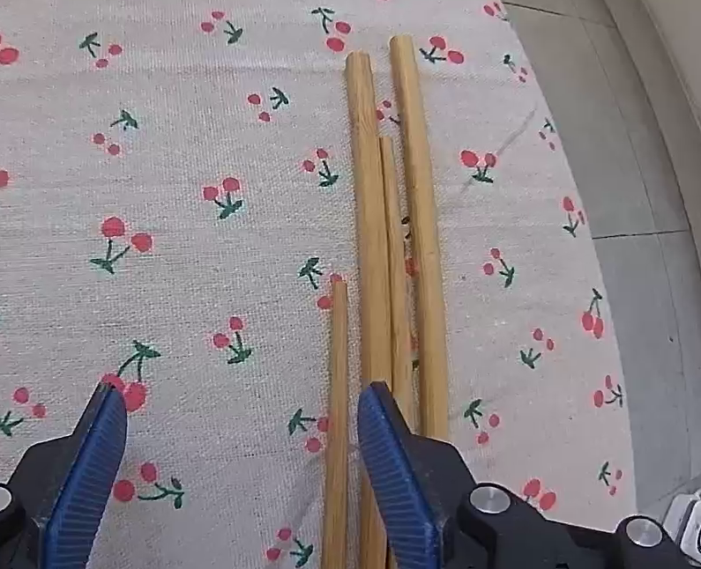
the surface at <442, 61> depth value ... 180 mm
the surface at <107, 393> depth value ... 104 mm
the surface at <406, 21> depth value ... 179 mm
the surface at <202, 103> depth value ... 147 mm
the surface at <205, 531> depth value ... 124 mm
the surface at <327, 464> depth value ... 137 mm
